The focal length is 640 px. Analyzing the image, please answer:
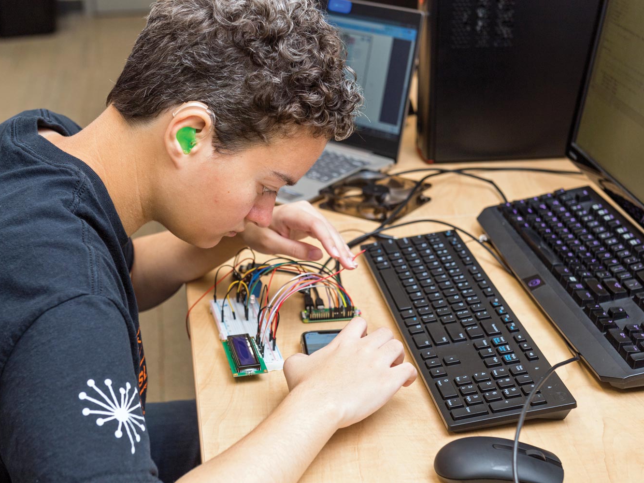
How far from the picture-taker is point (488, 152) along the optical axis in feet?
4.60

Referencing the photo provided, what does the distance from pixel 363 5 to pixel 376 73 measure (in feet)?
0.47

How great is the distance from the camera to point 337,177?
1.34 metres

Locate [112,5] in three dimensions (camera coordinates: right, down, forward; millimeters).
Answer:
(-1517, -1711, 4652)

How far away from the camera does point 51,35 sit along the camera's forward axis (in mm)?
4357

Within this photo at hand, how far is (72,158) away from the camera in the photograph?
786 millimetres

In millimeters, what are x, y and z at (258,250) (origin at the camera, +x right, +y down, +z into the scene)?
(-104, 15, 1056)

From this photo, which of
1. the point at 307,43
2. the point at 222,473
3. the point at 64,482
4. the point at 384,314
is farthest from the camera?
the point at 384,314

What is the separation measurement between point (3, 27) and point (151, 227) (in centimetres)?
252

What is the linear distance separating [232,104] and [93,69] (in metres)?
3.47

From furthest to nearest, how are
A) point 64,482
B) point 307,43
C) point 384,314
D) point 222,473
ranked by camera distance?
point 384,314 > point 307,43 > point 222,473 > point 64,482

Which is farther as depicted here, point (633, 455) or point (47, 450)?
point (633, 455)

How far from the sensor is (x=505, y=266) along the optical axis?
41.0 inches

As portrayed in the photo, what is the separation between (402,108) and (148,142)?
71cm

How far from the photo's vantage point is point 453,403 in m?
0.75

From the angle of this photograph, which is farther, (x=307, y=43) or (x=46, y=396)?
(x=307, y=43)

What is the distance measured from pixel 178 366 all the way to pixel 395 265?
3.87 feet

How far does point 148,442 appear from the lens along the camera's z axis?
63cm

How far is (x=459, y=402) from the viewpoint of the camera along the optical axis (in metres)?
0.75

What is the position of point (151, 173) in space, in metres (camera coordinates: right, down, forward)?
(-0.22, -0.09, 0.82)

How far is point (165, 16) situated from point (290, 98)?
0.66ft

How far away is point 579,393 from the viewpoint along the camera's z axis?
796 millimetres

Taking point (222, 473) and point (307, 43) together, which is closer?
point (222, 473)
